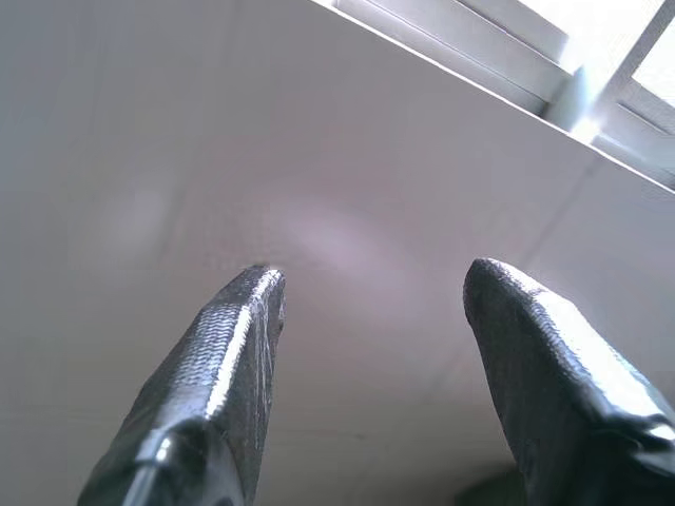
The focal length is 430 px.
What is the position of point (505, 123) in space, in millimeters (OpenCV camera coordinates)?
(78, -57, 201)

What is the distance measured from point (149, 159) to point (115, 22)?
5.0 cm

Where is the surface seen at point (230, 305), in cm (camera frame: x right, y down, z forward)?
(-1.9, 1.1, 7.5)

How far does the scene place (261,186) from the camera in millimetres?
190

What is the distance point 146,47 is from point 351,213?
10.8cm

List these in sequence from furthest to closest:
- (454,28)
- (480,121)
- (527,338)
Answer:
(454,28) → (480,121) → (527,338)

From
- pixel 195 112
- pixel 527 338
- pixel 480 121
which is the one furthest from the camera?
pixel 480 121

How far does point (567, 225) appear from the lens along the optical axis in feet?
0.798

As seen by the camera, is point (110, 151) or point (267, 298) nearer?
point (267, 298)

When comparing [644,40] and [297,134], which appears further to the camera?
[644,40]

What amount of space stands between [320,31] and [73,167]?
11.1cm

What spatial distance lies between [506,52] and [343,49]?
5.80 inches

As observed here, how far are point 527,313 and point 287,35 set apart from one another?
0.136 metres

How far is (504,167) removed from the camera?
21.3 cm

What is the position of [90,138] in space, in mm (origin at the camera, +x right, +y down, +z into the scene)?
(-97, -41, 165)

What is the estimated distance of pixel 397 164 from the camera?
0.199 m

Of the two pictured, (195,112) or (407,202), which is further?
(407,202)

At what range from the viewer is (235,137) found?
17.6cm

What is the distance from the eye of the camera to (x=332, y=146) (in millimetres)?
187

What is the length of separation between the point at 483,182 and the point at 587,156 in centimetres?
5.9

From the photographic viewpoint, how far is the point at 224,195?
0.619 feet

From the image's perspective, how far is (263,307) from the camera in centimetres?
8.0

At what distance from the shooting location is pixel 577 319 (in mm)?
69
